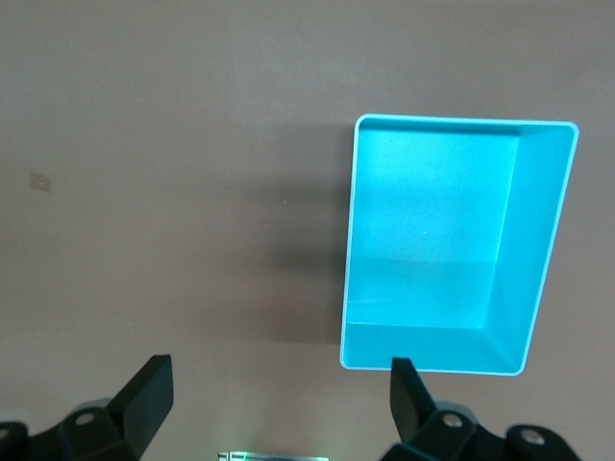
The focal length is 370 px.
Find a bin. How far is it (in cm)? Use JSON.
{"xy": [538, 241], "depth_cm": 45.2}
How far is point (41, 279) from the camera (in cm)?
57.1
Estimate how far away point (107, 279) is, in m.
0.568
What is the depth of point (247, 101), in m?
0.494
